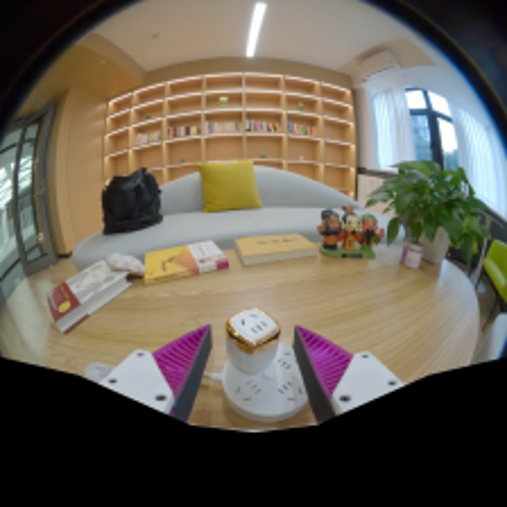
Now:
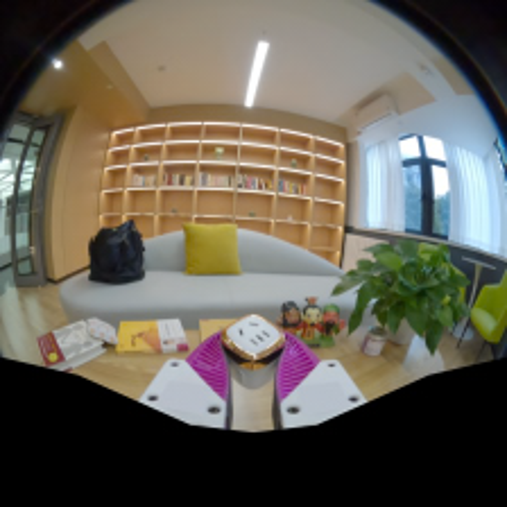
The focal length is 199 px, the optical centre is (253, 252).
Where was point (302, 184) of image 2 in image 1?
[311, 126]
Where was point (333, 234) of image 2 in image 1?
[346, 174]
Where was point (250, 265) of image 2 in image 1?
[269, 200]
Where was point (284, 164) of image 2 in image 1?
[291, 107]
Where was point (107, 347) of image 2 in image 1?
[132, 280]
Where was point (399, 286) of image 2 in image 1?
[431, 195]
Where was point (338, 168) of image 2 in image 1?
[346, 112]
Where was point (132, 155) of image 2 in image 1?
[132, 117]
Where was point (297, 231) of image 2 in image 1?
[310, 172]
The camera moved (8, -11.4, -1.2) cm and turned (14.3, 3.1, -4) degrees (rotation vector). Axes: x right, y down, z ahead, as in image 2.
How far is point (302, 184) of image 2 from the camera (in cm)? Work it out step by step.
Same point in image 1: (311, 126)
Lens distortion: too large to triangulate
Depth ≈ 296.6 cm
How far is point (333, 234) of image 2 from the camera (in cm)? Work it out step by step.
Same point in image 1: (346, 174)
Lens distortion: too large to triangulate
Depth ≈ 311.6 cm
